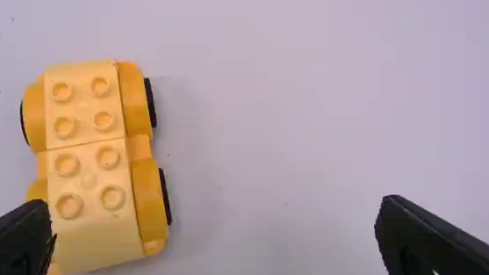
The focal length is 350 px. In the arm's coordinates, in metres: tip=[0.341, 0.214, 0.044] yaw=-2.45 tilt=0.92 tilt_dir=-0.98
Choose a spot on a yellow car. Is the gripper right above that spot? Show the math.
Yellow car: pixel (89, 179)
Going straight down, the gripper lands at: (194, 237)
Gap right in the image ~ -0.044 m
Gap up in the image ~ 0.019 m
Image right, in the arm's axes = (cos(yaw), sin(yaw)) = (cos(-2.45), sin(-2.45)) = (-0.770, -0.638)
Image up, in the arm's axes = (-sin(yaw), cos(yaw)) = (0.638, -0.770)
Move = gap right * image right + gap up * image up = -0.044 * (-0.770, -0.638) + 0.019 * (0.638, -0.770) = (0.046, 0.013) m
Target = tip + move = (0.341, 0.214) + (0.046, 0.013) = (0.387, 0.227) m
Distance to move = sqrt(0.046**2 + 0.013**2) = 0.048 m
Lined up (within 0.02 m)? 0.048 >= 0.02, so no
